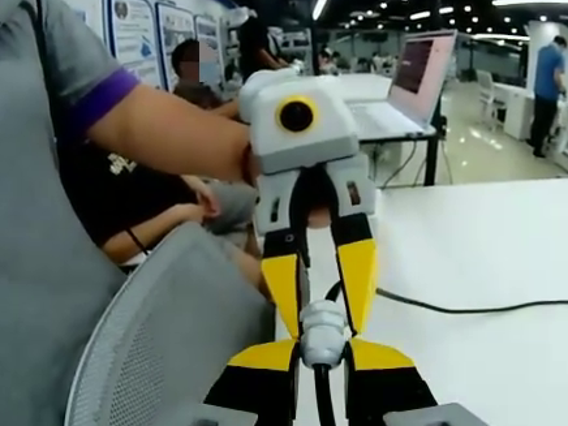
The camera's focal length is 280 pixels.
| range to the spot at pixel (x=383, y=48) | 444 centimeters. |
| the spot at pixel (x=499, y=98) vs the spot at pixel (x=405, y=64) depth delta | 249 centimeters. |
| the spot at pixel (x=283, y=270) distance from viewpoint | 15 centimeters. |
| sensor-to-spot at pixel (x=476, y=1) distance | 306 centimeters. |
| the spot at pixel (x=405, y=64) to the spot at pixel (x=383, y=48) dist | 493 centimeters. |
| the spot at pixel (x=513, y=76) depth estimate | 364 centimeters. |
